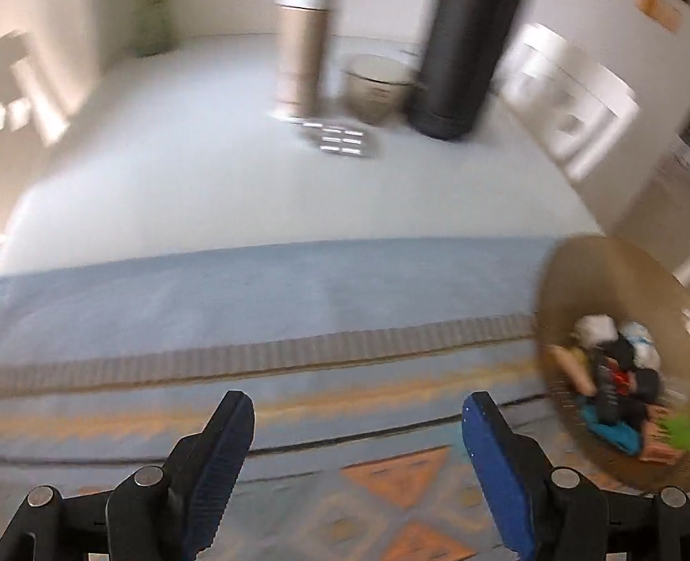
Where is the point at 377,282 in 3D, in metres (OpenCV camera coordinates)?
(0.030, 0.002, 0.357)

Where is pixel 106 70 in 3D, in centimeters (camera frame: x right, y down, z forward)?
(-46.2, -41.0, 59.0)

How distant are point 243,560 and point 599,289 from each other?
1.350 ft

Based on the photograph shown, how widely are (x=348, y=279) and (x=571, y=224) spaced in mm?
333

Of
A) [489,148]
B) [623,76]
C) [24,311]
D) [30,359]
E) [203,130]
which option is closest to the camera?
[30,359]

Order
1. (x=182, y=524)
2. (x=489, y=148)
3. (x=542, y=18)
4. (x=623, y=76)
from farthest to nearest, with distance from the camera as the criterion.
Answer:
(x=623, y=76) > (x=542, y=18) > (x=489, y=148) > (x=182, y=524)

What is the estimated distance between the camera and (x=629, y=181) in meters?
1.325

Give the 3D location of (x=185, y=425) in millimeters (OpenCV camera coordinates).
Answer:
(-114, 102, 254)

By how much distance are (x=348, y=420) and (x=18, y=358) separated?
0.289 metres

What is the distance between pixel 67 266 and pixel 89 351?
10.4cm

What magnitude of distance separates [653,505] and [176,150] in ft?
1.719

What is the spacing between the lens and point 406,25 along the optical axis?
2.602ft

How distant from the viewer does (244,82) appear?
1.907 ft

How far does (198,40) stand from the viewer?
71.2cm

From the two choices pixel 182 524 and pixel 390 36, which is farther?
pixel 390 36

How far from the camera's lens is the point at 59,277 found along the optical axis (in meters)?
0.306

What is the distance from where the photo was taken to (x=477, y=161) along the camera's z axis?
520 millimetres

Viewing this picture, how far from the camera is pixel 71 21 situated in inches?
18.10

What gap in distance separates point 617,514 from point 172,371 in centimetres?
28.9

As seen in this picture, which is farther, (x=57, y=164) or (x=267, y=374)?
(x=57, y=164)

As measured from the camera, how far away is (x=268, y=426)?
0.264 m

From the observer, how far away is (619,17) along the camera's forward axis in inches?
29.72

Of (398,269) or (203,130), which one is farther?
(203,130)
